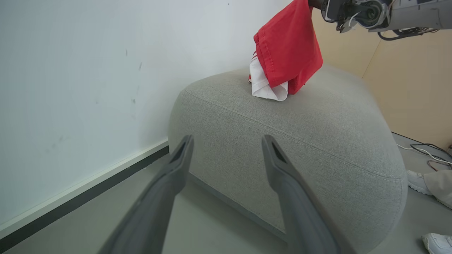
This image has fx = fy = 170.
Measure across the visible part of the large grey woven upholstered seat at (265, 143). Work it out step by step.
True size ≈ 51.6 cm
Edges: (169, 124), (405, 172)
Apparent size = sqrt((405 - 169)^2 + (172 - 124)^2) = 241 px
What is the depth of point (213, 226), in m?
0.474
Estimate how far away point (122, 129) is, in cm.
47.0
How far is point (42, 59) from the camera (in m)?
0.278
